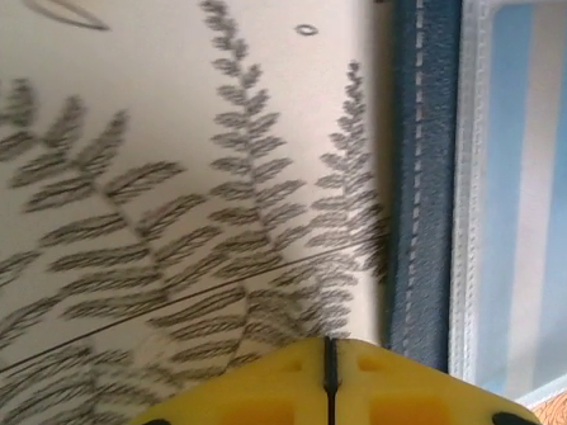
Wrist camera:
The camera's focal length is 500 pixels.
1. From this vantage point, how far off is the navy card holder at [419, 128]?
Approx. 3.2 in
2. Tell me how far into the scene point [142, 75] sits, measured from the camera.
Approx. 2.7 in
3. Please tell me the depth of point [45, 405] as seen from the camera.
Approx. 3.2 in
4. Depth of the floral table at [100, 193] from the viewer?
Approx. 2.9 in
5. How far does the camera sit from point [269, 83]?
Approx. 3.0 in
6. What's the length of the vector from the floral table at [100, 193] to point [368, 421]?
Approx. 1.9 in
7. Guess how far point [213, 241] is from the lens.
Approx. 3.2 in
